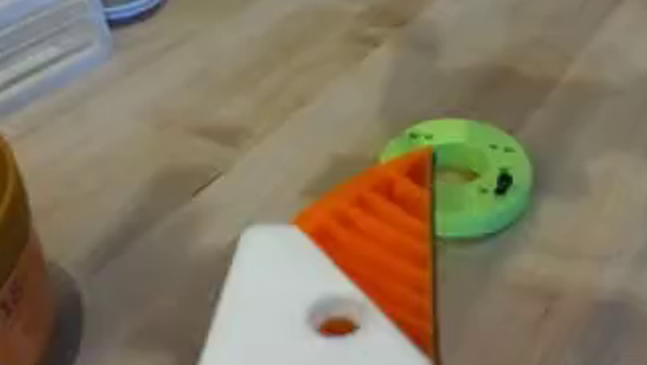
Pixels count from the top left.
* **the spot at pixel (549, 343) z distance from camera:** 0.34 metres.
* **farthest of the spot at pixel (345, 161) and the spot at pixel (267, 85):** The spot at pixel (267, 85).
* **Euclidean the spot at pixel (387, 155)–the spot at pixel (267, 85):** 0.14 metres.
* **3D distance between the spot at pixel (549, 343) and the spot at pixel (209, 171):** 0.23 metres.
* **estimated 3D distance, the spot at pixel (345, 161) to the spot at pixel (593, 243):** 0.16 metres.
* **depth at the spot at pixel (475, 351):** 0.34 metres.
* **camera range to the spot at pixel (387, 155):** 0.42 metres.
